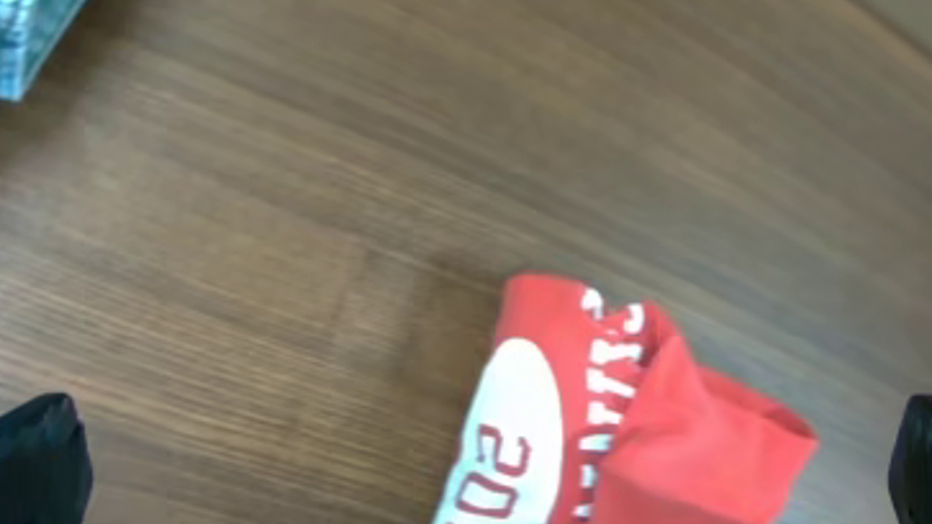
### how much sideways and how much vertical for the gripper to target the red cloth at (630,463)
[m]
Right 0.054 m, down 0.188 m.

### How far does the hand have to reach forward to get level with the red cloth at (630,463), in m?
0.171 m.

